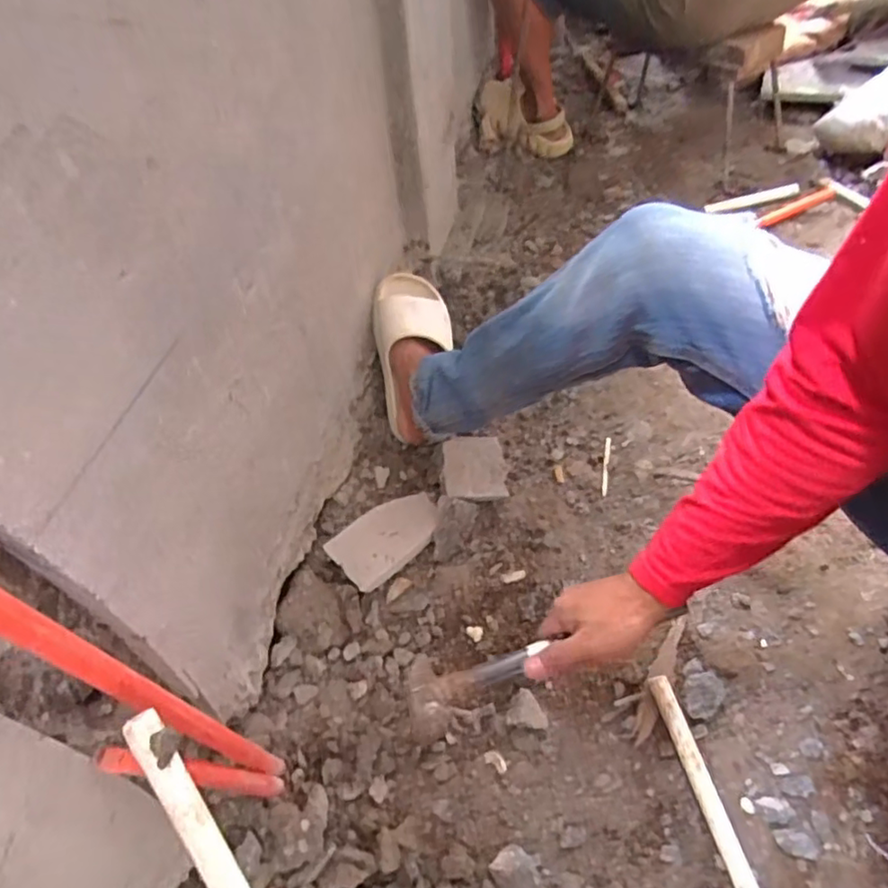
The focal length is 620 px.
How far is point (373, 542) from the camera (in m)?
0.805
